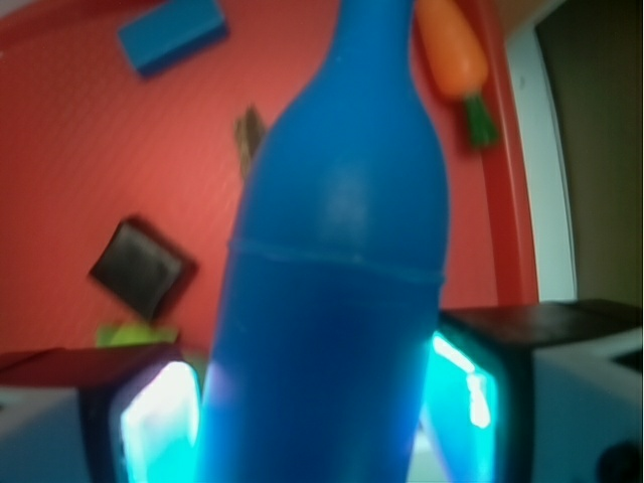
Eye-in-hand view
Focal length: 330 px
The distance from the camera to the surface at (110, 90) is 22.4 centimetres.
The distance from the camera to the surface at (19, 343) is 23.0 centimetres.
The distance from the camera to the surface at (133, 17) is 22.0 centimetres.
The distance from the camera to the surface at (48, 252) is 22.8 centimetres.
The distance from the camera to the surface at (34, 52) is 22.0 centimetres.
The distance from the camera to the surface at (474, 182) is 22.9 centimetres.
